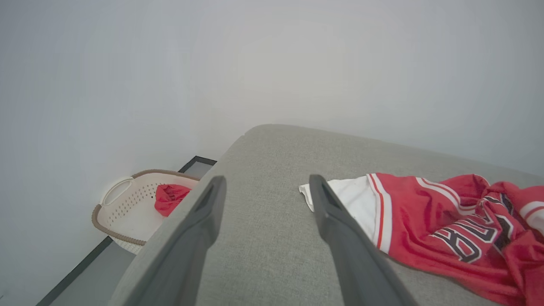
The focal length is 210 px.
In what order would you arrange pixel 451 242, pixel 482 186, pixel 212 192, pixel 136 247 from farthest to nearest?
pixel 136 247 → pixel 482 186 → pixel 451 242 → pixel 212 192

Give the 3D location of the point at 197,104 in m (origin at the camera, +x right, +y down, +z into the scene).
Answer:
(-0.282, -0.183, 0.795)

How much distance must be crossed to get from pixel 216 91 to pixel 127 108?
0.902 ft

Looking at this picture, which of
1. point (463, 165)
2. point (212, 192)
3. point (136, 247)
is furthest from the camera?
point (136, 247)

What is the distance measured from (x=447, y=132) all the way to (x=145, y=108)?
2.888 ft

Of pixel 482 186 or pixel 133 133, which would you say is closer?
pixel 482 186

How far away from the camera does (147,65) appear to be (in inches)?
23.65

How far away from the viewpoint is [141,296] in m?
0.05

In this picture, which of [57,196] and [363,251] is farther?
[57,196]

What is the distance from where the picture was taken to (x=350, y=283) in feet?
0.20

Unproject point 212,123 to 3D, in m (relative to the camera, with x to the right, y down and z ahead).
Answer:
(-0.234, -0.116, 0.821)

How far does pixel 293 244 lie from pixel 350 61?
0.49m

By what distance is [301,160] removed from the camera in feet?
1.33

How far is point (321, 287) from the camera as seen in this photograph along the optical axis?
0.23 metres

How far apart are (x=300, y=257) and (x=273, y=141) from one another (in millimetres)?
268

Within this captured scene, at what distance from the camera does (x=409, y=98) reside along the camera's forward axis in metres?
0.56

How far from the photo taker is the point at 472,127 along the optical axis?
0.55 metres

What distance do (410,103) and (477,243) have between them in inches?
17.33

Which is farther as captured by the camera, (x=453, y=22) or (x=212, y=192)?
(x=453, y=22)

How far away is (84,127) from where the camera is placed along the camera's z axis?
1.577ft

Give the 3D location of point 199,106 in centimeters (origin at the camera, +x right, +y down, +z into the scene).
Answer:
(-27.4, -17.7, 79.5)

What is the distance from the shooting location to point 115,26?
19.11 inches

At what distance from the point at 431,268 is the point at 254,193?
0.775 feet
